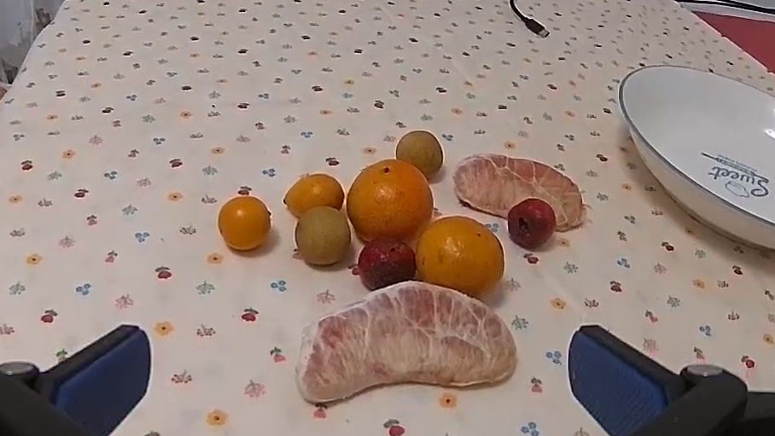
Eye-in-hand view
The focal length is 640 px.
The physical width of the small orange citrus located at (242, 221) comes out to 0.9 inches.
A gripper closing on the brown-green round fruit located at (323, 229) needs an opening of about 1.0 inches.
A straight line from the small orange citrus located at (242, 221) to the small red fruit located at (532, 221) would be 5.5 inches long.
